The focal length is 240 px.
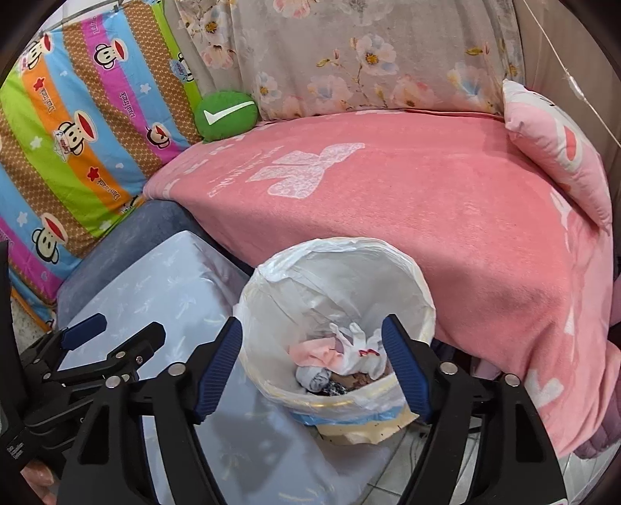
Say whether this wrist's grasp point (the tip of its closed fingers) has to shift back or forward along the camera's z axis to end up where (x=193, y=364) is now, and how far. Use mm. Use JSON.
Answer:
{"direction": "back", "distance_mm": 51}

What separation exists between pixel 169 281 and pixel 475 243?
0.54 m

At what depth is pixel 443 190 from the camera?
0.35 m

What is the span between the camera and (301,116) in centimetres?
104.6

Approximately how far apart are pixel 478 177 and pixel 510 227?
0.14 metres

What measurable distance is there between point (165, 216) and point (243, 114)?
712 millimetres

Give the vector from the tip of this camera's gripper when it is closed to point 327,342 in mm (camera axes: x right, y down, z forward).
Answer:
(28, 118, 311)

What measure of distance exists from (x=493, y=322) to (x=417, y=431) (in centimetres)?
71.3

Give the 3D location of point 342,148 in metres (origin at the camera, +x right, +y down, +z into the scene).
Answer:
(0.080, -0.291, 0.569)

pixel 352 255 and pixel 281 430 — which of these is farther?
pixel 352 255

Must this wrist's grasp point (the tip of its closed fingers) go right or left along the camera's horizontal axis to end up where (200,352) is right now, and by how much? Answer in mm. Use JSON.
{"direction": "left", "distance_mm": 46}

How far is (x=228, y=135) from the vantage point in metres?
1.10

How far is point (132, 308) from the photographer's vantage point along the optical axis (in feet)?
1.32

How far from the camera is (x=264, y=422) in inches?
8.41

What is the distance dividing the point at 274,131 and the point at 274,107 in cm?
26.7

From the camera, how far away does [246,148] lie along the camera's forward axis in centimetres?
81.5

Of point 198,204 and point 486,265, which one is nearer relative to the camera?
point 486,265

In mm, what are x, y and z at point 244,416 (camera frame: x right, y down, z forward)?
(-75, 173, 221)

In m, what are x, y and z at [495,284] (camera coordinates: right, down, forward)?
(0.235, 0.029, 0.241)

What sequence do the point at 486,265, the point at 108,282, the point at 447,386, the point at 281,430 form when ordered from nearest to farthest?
1. the point at 447,386
2. the point at 281,430
3. the point at 486,265
4. the point at 108,282

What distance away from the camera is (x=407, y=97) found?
685 mm

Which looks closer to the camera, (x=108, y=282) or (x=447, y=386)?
(x=447, y=386)

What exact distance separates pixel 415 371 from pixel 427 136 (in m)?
0.63

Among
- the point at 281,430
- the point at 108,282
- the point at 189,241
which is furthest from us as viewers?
the point at 108,282

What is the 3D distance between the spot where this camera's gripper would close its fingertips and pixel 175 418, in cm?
8.9

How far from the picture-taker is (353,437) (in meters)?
0.37

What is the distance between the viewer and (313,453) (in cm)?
18.6
